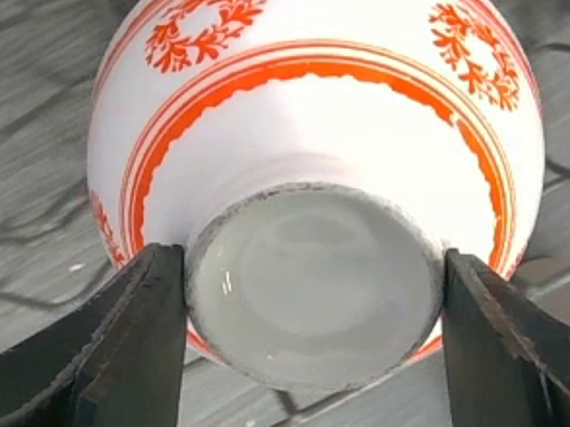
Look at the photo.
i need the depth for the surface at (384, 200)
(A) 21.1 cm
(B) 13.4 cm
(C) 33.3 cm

B

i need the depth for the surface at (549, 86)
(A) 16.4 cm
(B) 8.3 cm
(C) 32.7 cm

C

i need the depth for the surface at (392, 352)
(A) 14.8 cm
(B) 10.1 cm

A

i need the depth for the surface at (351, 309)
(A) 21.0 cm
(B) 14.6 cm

B

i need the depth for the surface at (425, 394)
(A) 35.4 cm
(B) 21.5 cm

A

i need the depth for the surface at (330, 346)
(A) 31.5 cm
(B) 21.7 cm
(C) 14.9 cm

C

